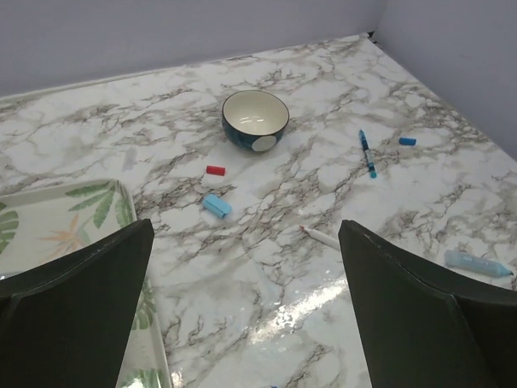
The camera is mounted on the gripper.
Query: After a vertical cut through the gripper's center, which piece, right or left, should I keep to get rid of the red-tipped white pen at pixel (x=319, y=236)?
Result: Left
Query: In a swap of the blue cap at pixel (x=212, y=203) and the red-tipped white pen at pixel (x=319, y=236), is the blue cap at pixel (x=212, y=203)'s trip across the image toward the left or right?
Result: Right
